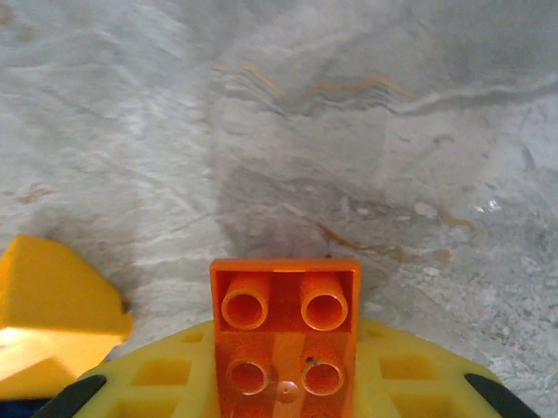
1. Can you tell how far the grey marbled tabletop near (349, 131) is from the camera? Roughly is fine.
9 cm.
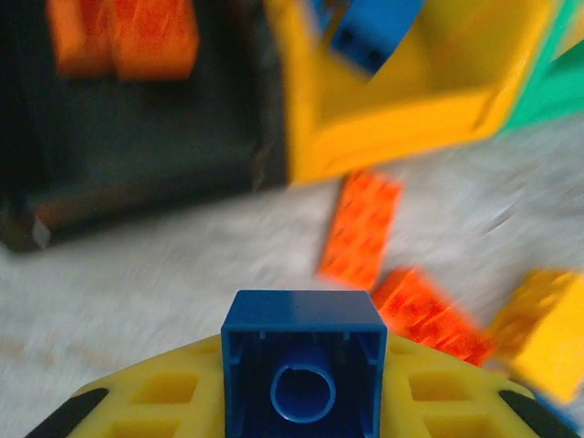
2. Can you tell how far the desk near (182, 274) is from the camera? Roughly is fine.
18 cm.
